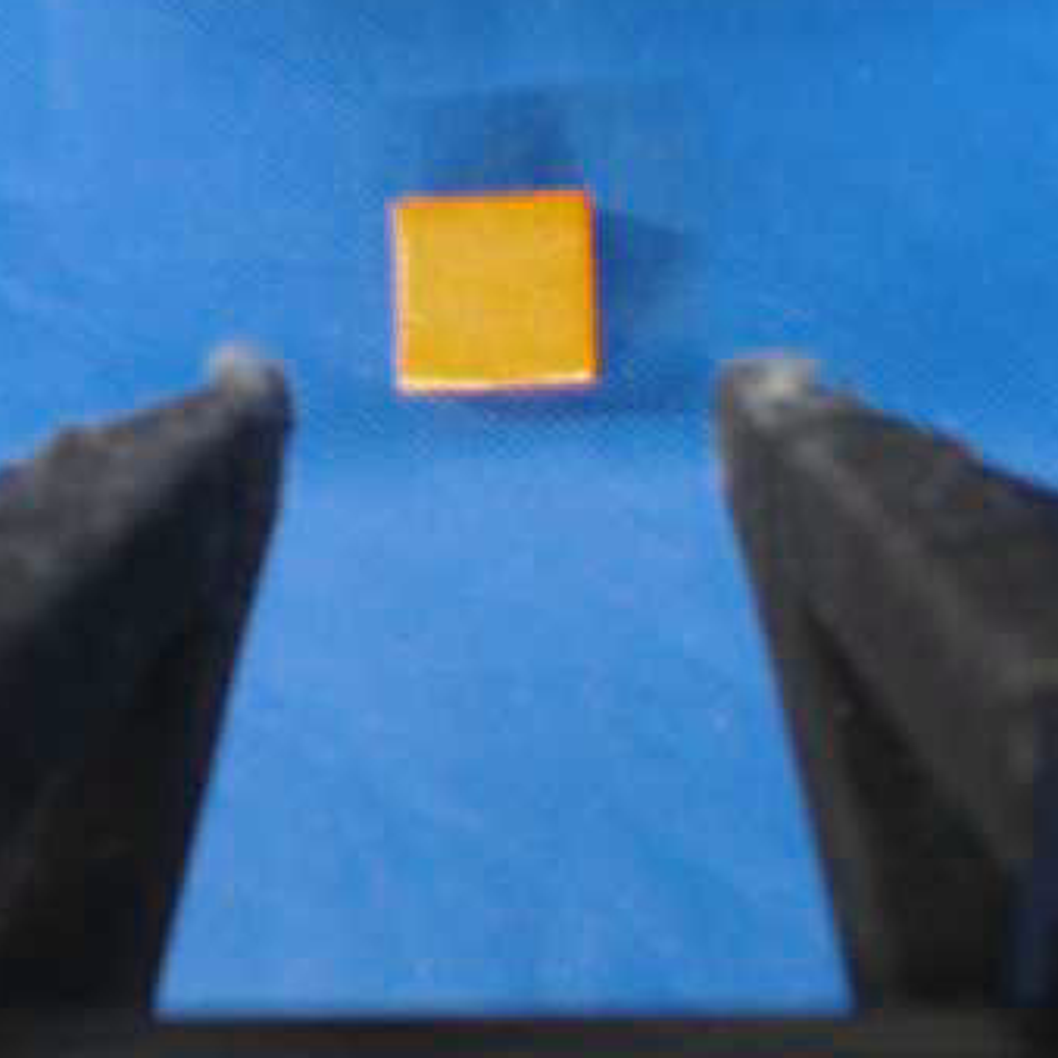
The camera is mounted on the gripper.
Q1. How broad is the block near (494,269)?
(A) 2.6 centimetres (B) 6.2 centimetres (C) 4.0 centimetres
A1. (A)

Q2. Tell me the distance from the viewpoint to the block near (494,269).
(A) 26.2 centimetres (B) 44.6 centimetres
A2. (A)

